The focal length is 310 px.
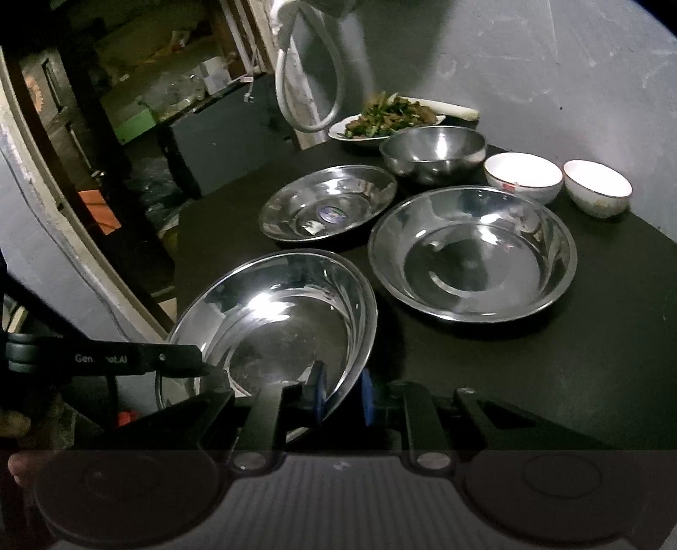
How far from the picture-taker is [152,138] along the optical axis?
1.43 m

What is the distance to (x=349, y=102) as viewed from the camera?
2.336 feet

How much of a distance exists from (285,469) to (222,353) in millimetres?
168

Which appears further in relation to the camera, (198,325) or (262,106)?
(262,106)

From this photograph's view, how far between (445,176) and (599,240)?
0.17 metres

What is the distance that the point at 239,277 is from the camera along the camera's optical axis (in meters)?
0.22

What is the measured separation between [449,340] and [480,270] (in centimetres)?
6.3

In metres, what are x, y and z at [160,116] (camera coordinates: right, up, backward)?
(-1.092, 1.040, -1.426)

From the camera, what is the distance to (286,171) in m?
0.48

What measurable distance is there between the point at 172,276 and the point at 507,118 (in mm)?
1681

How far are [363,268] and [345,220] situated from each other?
0.266 ft

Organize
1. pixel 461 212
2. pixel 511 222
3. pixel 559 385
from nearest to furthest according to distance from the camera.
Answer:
1. pixel 559 385
2. pixel 511 222
3. pixel 461 212

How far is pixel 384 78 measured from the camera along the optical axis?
530 millimetres

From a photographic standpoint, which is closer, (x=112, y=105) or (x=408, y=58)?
(x=408, y=58)

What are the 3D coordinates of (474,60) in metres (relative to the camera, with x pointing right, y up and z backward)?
(0.184, 0.324, -0.322)

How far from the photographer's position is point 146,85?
1272mm

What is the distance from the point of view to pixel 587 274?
0.20 m

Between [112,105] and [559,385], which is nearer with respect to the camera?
[559,385]

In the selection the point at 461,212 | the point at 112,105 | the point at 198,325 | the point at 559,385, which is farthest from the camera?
the point at 112,105

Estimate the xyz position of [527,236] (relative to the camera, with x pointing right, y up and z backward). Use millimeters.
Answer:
(149, 44, -220)

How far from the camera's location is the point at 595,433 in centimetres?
12.1

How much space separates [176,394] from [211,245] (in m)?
0.25

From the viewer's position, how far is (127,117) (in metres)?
1.33
